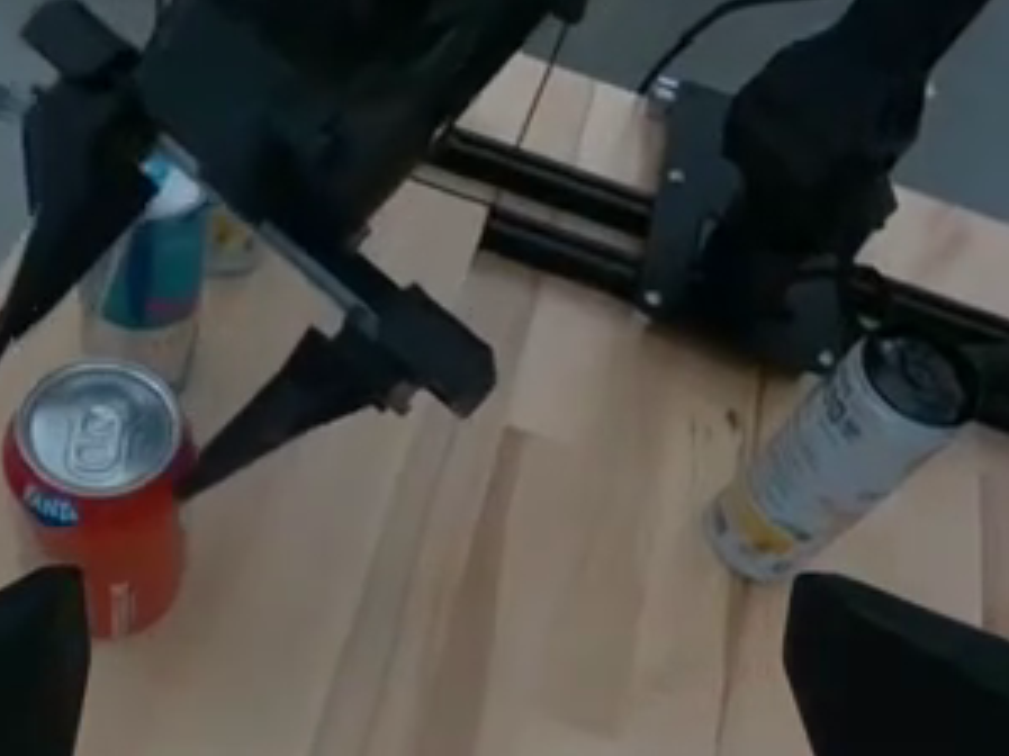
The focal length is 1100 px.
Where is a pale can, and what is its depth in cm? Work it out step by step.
Position in the image: (889, 410)
Edge pixels: (797, 413), (883, 499)
Size in pixels = sqrt((883 - 797)^2 + (499 - 413)^2) = 122 px
True size ≈ 5.2 cm
Depth = focal length * true size / size in pixels = 1100 * 5.2 / 122 = 46.9 cm
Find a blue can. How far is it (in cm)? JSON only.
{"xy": [146, 278], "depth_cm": 43.5}
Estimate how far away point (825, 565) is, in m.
0.59
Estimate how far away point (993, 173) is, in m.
2.02
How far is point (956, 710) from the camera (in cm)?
8.3
